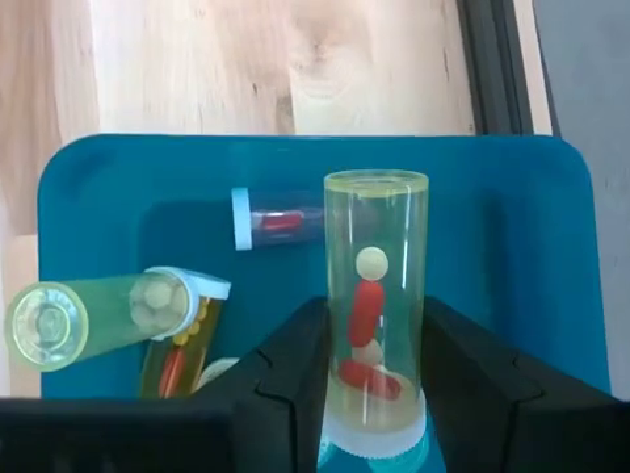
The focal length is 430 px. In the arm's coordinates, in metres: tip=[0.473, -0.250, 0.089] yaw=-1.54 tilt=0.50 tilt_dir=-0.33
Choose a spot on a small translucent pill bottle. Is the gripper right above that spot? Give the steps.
Small translucent pill bottle: pixel (376, 199)
Going straight down, the gripper lands at: (373, 311)
Offset right in the picture ≈ -0.006 m
Offset up in the picture ≈ 0.023 m
Picture right, in the arm's axes = (cos(yaw), sin(yaw)) = (cos(-1.54), sin(-1.54)) = (0.031, -1.000)
Picture up, in the arm's axes = (-sin(yaw), cos(yaw)) = (1.000, 0.031)
Move = offset right × picture right + offset up × picture up = -0.006 × (0.031, -1.000) + 0.023 × (1.000, 0.031) = (0.023, 0.007) m
Goal = tip + move = (0.473, -0.250) + (0.023, 0.007) = (0.496, -0.243) m
Distance to move = √(0.023² + 0.007²) = 0.024 m
Lined up (within 0.02 m)? 0.024 ≥ 0.02, so no
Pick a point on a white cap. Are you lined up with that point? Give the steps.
White cap: pixel (242, 212)
Going straight down, the gripper lands at: (373, 311)
Offset right in the picture ≈ -0.034 m
Offset up in the picture ≈ 0.035 m
Picture right, in the arm's axes = (cos(yaw), sin(yaw)) = (cos(-1.54), sin(-1.54)) = (0.031, -1.000)
Picture up, in the arm's axes = (-sin(yaw), cos(yaw)) = (1.000, 0.031)
Move = offset right × picture right + offset up × picture up = -0.034 × (0.031, -1.000) + 0.035 × (1.000, 0.031) = (0.034, 0.035) m
Goal = tip + move = (0.473, -0.250) + (0.034, 0.035) = (0.507, -0.215) m
Distance to move = √(0.034² + 0.035²) = 0.049 m
Lined up (within 0.02 m)? 0.049 ≥ 0.02, so no
